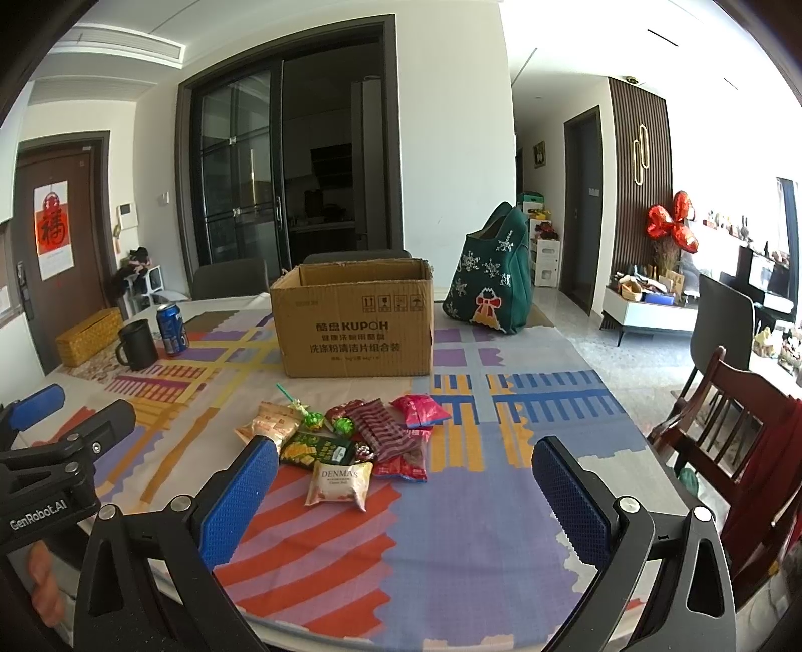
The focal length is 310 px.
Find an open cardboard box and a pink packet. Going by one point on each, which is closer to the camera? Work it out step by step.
Open cardboard box: at (356, 320), depth ≈ 42.3 cm
Pink packet: at (421, 409), depth ≈ 35.6 cm
Depths: 35.6 < 42.3
Closer to the camera: pink packet
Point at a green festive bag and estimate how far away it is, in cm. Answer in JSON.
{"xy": [494, 273], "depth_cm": 55.8}
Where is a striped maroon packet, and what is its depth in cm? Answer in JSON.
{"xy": [384, 429], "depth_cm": 32.7}
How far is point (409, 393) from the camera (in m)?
0.431
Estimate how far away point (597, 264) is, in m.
2.465
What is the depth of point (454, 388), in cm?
43.7
